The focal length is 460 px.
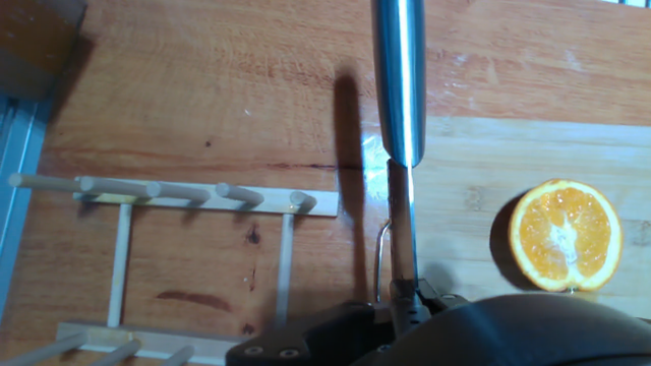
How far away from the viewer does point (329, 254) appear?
0.374m

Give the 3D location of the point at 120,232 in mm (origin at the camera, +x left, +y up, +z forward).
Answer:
(172, -39, 376)

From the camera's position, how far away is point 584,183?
0.356 metres

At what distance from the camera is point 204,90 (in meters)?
0.391

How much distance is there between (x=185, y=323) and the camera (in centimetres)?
37.1

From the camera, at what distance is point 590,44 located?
384 mm

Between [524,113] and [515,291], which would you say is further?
[524,113]

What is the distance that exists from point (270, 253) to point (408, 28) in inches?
9.23

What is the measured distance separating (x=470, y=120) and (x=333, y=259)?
156mm

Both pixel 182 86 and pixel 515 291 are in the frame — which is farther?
pixel 182 86

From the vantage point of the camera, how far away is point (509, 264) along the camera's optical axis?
35.1cm

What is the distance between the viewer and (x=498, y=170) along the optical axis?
359mm

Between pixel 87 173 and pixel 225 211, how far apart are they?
12.1cm

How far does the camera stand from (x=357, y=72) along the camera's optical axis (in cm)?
38.8

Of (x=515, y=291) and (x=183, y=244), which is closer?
(x=515, y=291)

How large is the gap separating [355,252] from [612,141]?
21.8cm

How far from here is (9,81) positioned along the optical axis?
0.352 metres

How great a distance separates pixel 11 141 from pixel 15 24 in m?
0.112

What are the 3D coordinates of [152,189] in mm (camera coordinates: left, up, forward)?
(106, -3, 271)

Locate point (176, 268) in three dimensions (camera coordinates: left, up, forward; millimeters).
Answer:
(127, -69, 376)

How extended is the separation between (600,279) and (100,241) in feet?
1.242
